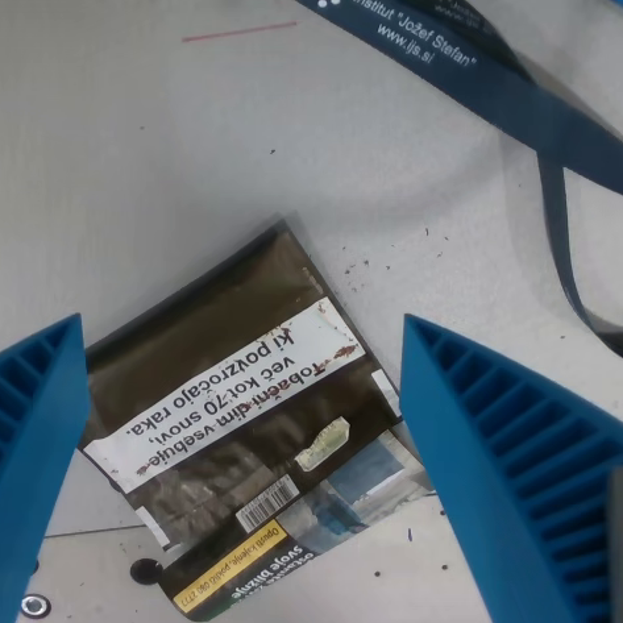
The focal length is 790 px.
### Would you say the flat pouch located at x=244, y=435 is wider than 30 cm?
no

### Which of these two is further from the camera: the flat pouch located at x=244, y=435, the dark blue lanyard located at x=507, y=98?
the flat pouch

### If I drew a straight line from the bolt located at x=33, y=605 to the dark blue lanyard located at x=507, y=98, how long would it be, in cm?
35.3 cm

